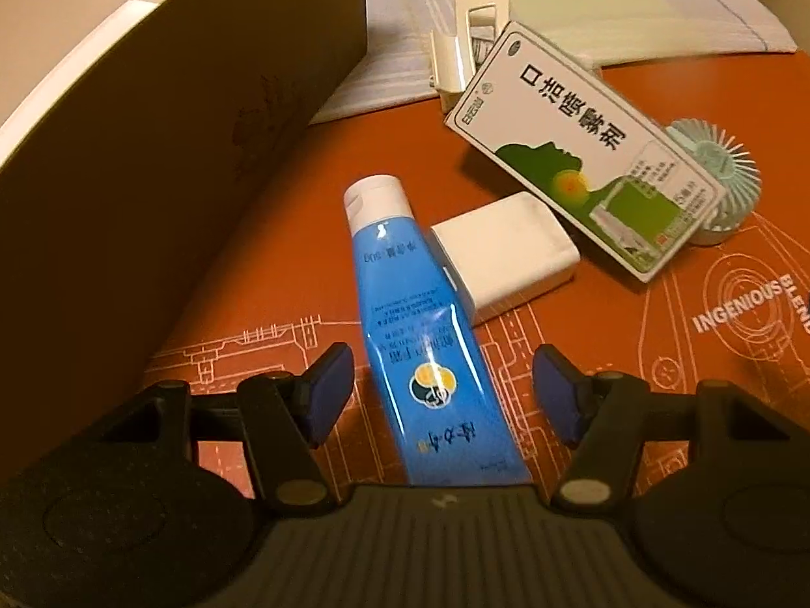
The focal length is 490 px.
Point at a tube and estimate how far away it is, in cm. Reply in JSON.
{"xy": [429, 369], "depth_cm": 17.4}
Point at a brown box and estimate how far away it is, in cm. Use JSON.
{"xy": [132, 63], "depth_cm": 11.9}
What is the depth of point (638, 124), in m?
0.18
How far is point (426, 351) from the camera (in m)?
0.18
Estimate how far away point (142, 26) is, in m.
0.12
